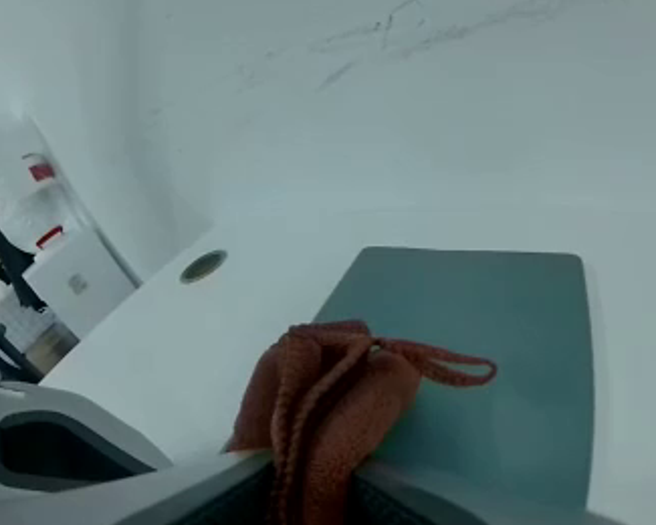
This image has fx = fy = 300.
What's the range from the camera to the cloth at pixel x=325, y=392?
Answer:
0.094 m
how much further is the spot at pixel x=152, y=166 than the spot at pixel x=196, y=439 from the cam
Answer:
0.342 m
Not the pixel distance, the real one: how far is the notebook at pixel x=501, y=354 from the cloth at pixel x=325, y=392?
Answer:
0.087 m
